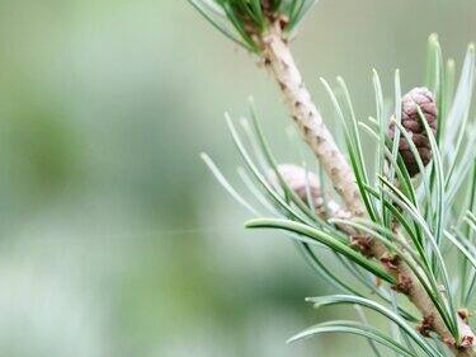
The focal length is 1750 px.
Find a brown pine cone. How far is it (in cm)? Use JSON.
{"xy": [415, 127], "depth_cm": 45.9}
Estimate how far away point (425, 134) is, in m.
0.46
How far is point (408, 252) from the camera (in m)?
0.45
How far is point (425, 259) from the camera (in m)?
0.44
